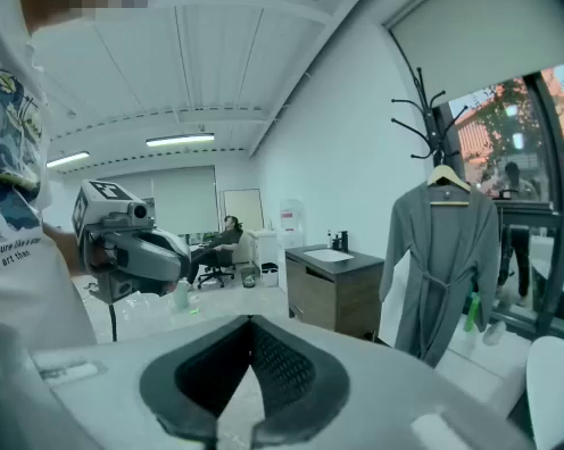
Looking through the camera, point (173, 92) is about 167cm away.
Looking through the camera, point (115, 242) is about 14cm away.
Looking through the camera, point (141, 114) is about 184cm away.
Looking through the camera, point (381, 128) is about 107cm away.
